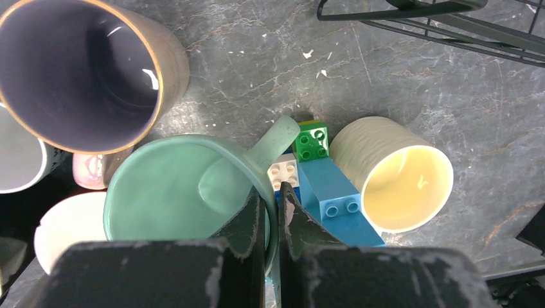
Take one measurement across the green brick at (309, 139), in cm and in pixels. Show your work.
Physical span: about 3.9 cm
Edge pixels: (308, 121), (312, 160)
Span in the image = sqrt((312 - 308)^2 + (160 - 121)^2) = 39 px
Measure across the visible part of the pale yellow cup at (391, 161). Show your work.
Physical span: about 11.9 cm
Edge pixels: (366, 117), (426, 221)
Span in the image = sqrt((426 - 366)^2 + (221 - 117)^2) = 120 px
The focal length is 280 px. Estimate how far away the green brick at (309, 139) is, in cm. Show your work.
Distance from the camera = focal length * physical span / span in the image = 280 * 3.9 / 39 = 28.0 cm
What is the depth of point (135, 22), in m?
0.148
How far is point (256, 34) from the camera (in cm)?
26.2
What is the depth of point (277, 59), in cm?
27.3
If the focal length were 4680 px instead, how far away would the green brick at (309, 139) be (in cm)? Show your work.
Distance from the camera = focal length * physical span / span in the image = 4680 * 3.9 / 39 = 468.0 cm
